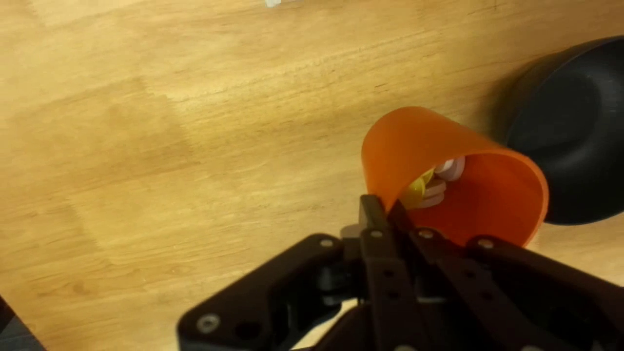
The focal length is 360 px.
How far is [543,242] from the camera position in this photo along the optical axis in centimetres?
43.8

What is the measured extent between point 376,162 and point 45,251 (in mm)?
422

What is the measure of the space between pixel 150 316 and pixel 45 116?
0.28 meters

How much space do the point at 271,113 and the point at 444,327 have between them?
291 millimetres

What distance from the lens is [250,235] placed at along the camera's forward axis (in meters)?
0.42

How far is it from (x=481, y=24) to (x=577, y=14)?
8.6 centimetres

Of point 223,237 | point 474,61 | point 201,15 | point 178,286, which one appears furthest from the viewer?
point 178,286

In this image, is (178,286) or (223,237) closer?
(223,237)

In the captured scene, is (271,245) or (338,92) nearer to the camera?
(338,92)

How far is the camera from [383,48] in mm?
326

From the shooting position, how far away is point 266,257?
1.419ft

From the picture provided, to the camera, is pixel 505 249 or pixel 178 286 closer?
pixel 505 249

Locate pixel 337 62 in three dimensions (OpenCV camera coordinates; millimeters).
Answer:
(22, -106, 330)

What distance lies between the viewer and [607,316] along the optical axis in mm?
90

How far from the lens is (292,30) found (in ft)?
1.04

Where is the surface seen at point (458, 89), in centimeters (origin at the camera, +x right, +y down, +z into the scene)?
(14.1, -8.5, 34.8)

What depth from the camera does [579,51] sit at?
0.28 meters

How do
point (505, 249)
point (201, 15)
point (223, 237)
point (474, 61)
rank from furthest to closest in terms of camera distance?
point (223, 237) > point (474, 61) > point (201, 15) > point (505, 249)

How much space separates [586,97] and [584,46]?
8.8 centimetres

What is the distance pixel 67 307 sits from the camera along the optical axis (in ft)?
1.50

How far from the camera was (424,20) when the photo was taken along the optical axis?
1.041 ft

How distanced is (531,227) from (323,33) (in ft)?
0.76

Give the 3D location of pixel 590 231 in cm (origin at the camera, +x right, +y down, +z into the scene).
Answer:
(33.5, 6.5, 43.3)
